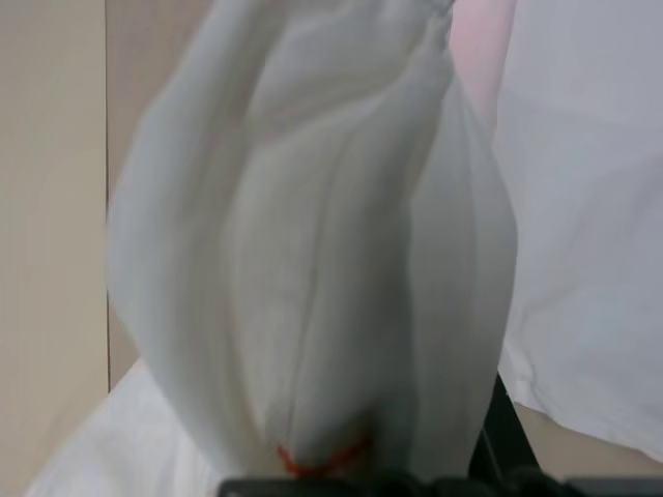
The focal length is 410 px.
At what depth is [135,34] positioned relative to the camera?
314mm

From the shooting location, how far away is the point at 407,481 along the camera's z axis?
0.061m

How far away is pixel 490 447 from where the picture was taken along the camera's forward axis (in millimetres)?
83

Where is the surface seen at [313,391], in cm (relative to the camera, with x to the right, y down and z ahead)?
(-0.5, 3.8, 11.0)

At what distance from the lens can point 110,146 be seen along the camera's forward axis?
289 millimetres

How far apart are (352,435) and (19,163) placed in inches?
13.72

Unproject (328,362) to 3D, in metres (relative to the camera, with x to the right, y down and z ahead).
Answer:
(-0.001, 0.033, 0.121)

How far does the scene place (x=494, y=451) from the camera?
8.2cm

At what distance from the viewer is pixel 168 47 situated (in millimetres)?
299

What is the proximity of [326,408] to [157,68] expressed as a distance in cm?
28.6

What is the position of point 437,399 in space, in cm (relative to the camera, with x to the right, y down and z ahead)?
(2.7, 3.8, 10.5)

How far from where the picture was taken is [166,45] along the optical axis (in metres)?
0.300

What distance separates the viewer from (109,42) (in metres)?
0.320

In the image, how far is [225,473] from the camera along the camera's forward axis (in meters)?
0.102
